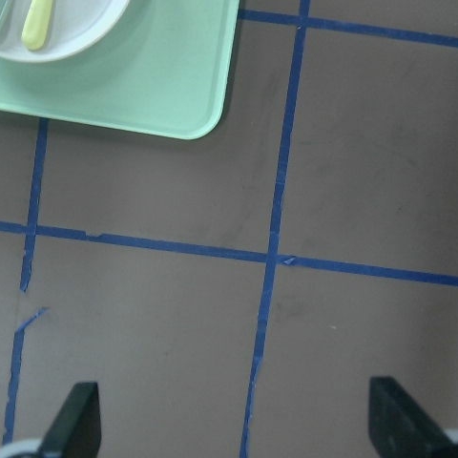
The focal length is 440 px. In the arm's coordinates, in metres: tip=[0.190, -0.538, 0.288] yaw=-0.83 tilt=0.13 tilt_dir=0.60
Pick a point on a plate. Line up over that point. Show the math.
Plate: at (80, 23)
Where the gripper would land: (208, 295)
Error right in the image ≈ -0.120 m
Error up in the image ≈ 0.272 m
Image right, in the arm's axes = (cos(yaw), sin(yaw)) = (cos(-0.83), sin(-0.83)) = (0.675, -0.738)
Image up, in the arm's axes = (-sin(yaw), cos(yaw)) = (0.738, 0.675)
Move = error right · image right + error up · image up = -0.120 · (0.675, -0.738) + 0.272 · (0.738, 0.675) = (0.120, 0.272) m
Goal = tip + move = (0.190, -0.538) + (0.120, 0.272) = (0.310, -0.266) m
Length of the move = √(0.120² + 0.272²) = 0.297 m
Lined up already (within 0.02 m)? 0.297 ≥ 0.02, so no
